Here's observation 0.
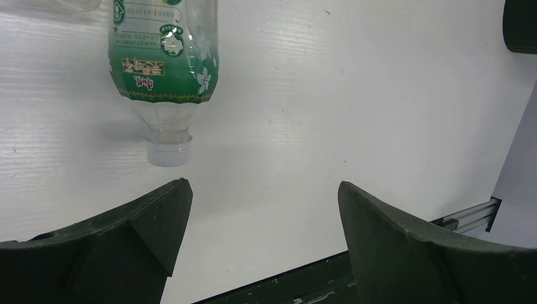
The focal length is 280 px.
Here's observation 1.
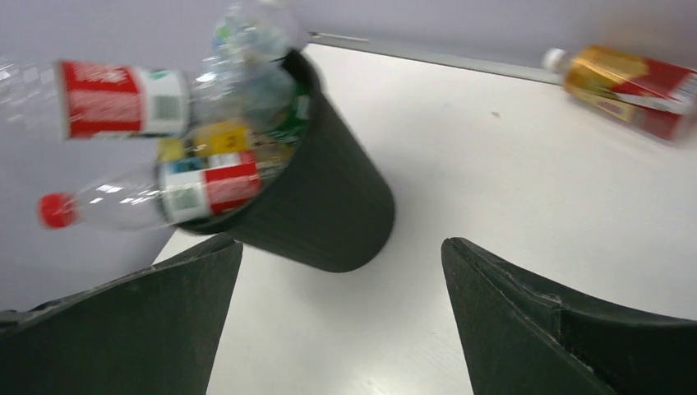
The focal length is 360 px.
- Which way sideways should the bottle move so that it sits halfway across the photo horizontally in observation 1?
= left
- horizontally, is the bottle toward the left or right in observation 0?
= left
